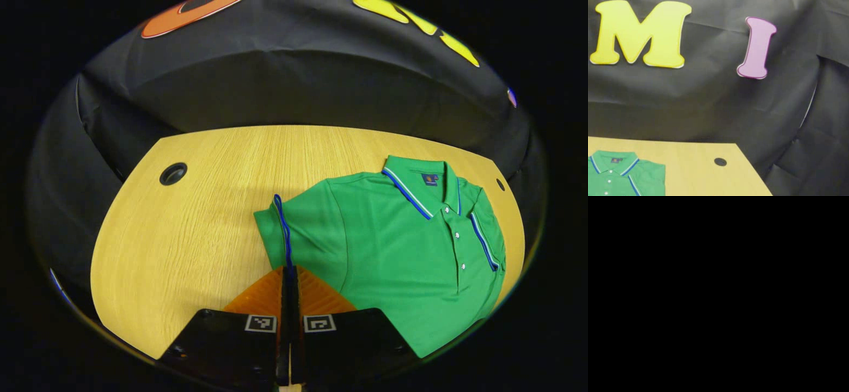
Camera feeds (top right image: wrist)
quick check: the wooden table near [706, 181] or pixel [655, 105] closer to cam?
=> It's the wooden table near [706, 181].
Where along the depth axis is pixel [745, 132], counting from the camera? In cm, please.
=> Roughly 81.8 cm from the viewpoint.
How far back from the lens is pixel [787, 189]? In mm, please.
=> I'd say 821 mm.
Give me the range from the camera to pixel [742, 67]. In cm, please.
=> 70.2 cm, roughly.
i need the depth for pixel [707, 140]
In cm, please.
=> I'd say 77.2 cm.
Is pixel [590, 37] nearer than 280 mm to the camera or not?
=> no
